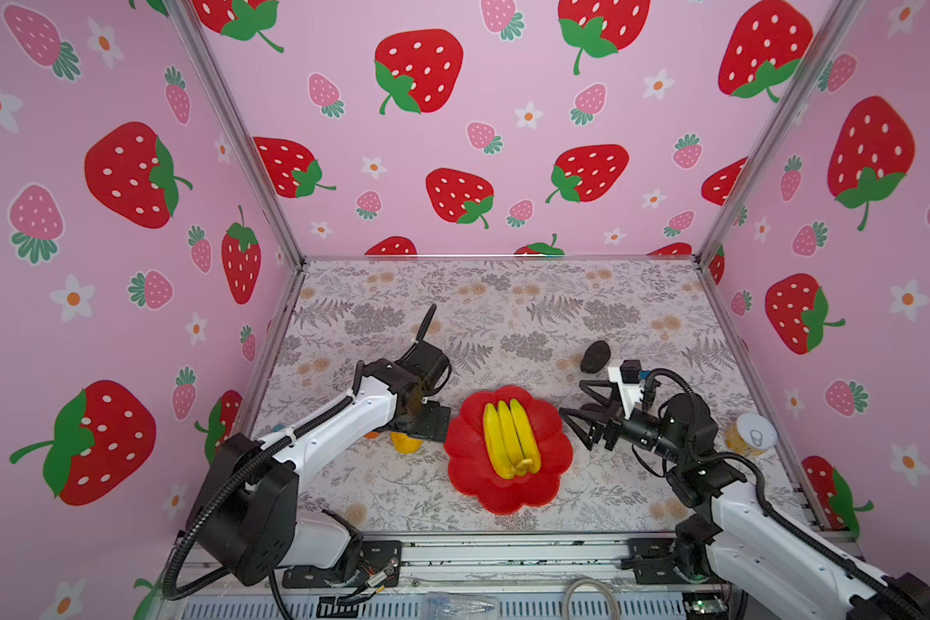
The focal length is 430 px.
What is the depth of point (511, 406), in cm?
90.9
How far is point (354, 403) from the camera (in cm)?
54.6
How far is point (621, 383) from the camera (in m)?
0.689
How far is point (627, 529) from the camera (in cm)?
79.3
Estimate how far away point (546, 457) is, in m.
0.855
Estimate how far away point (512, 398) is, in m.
0.918
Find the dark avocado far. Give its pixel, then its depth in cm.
(596, 355), 99.5 cm
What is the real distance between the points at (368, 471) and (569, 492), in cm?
40.3
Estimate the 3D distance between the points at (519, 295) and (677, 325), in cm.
41.0
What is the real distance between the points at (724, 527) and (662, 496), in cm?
25.2
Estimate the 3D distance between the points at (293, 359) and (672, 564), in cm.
89.2
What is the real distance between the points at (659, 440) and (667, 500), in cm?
23.8
